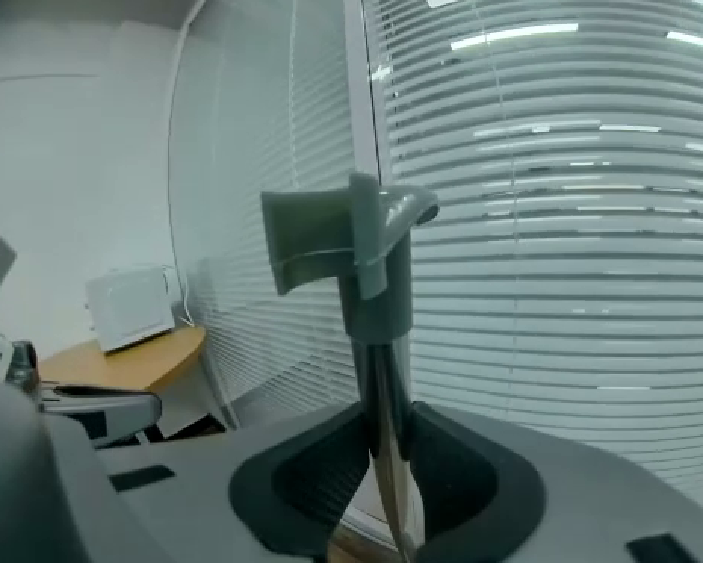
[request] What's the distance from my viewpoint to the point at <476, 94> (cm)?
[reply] About 19.3 cm.
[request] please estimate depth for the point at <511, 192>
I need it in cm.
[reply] About 19.4 cm.
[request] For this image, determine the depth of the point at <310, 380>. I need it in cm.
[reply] About 45.1 cm.
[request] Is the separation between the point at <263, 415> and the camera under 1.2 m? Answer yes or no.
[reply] Yes.
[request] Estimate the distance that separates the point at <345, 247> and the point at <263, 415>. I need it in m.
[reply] About 0.798 m.
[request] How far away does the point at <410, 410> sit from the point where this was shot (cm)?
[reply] About 8.5 cm.
